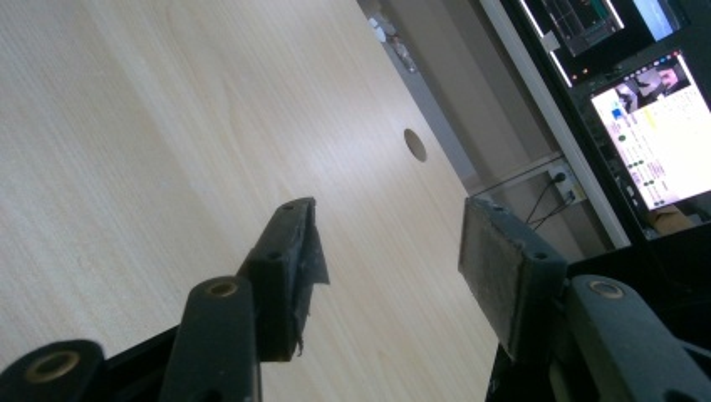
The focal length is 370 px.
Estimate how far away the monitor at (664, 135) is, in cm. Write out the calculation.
Real span ~ 47.8 cm
Opposite edges: (634, 72), (693, 194)
Apparent span = sqrt((693 - 634)**2 + (194 - 72)**2) = 136 px
Depth = focal length * real span / apparent span = 370 * 47.8 / 136 = 130.0 cm
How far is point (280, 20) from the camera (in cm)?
36.0
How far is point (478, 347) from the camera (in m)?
0.39
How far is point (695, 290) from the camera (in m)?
1.13
